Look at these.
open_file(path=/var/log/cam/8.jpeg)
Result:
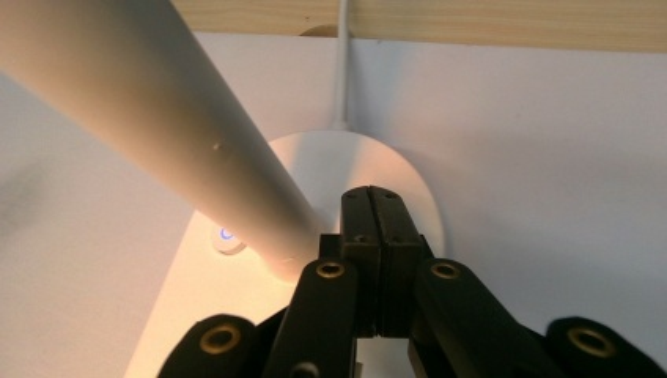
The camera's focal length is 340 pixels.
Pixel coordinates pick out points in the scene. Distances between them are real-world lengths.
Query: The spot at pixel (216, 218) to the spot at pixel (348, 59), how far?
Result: approximately 0.157 m
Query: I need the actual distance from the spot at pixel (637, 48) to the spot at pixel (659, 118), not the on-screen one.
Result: approximately 0.057 m
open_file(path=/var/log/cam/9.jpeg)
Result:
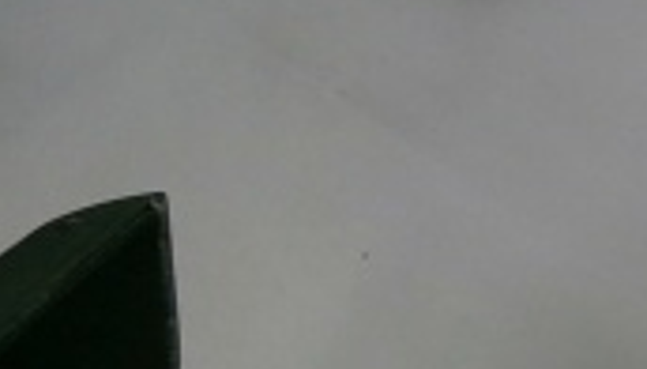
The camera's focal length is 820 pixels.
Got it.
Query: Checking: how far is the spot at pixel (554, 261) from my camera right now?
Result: approximately 0.248 m
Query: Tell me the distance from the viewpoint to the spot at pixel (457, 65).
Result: approximately 0.304 m
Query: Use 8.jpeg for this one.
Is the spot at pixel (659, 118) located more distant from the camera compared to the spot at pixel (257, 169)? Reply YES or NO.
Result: YES
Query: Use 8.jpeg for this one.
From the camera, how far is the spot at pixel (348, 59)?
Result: approximately 0.204 m
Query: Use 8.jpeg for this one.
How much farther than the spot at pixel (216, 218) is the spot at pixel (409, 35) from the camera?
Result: approximately 0.138 m
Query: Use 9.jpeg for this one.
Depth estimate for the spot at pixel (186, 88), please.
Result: approximately 0.350 m
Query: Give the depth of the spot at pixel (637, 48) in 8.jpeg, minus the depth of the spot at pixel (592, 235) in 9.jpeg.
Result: -0.073 m
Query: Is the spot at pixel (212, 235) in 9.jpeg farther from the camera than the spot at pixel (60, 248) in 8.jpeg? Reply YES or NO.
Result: YES
